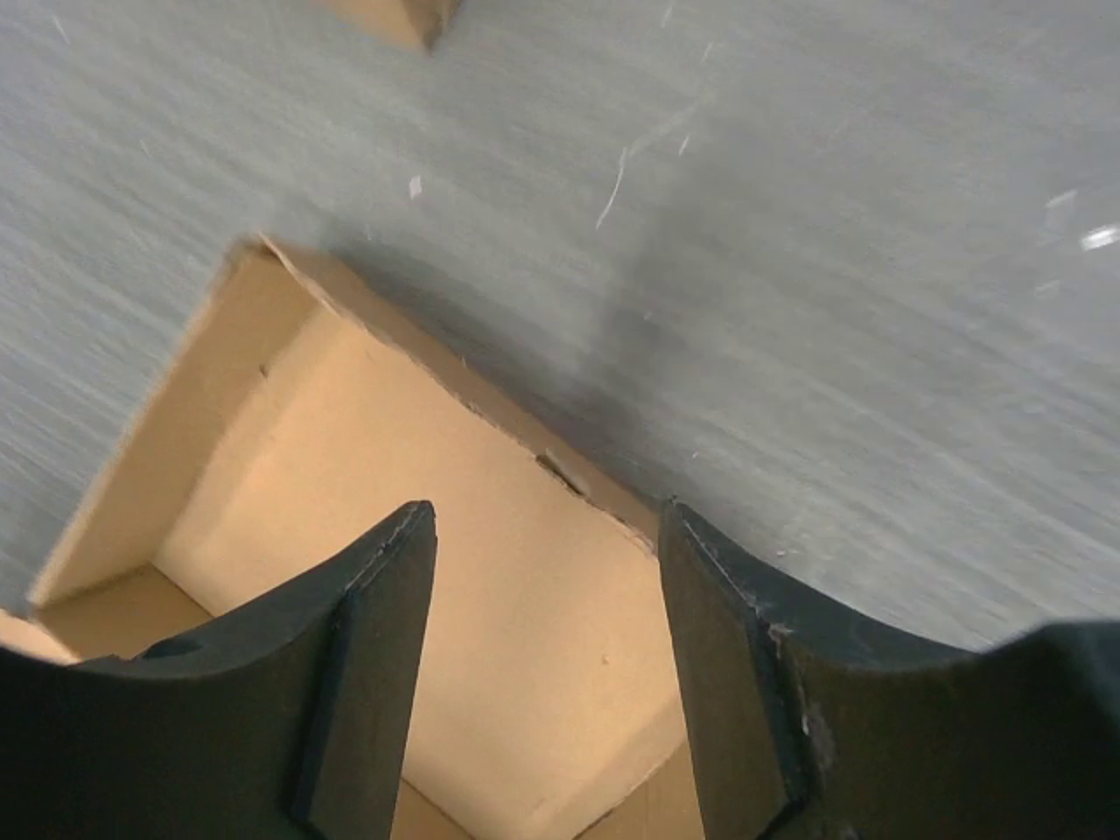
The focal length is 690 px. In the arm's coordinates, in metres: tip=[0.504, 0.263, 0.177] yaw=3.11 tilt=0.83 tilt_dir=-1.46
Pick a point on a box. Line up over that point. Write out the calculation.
Box: at (308, 412)
Where the gripper would land: (598, 452)
Offset right in the picture ~ -0.134 m
Offset up in the picture ~ 0.017 m
Picture right, in the arm's axes = (cos(yaw), sin(yaw)) = (cos(3.11), sin(3.11)) = (-1.000, 0.032)
Picture up, in the arm's axes = (-sin(yaw), cos(yaw)) = (-0.032, -1.000)
Move = offset right * picture right + offset up * picture up = -0.134 * (-1.000, 0.032) + 0.017 * (-0.032, -1.000) = (0.133, -0.021) m
Goal = tip + move = (0.504, 0.263) + (0.133, -0.021) = (0.637, 0.242) m
Length of the move = sqrt(0.133**2 + (-0.021)**2) = 0.135 m
Lined up before the move (within 0.02 m)? 0.135 >= 0.02, so no
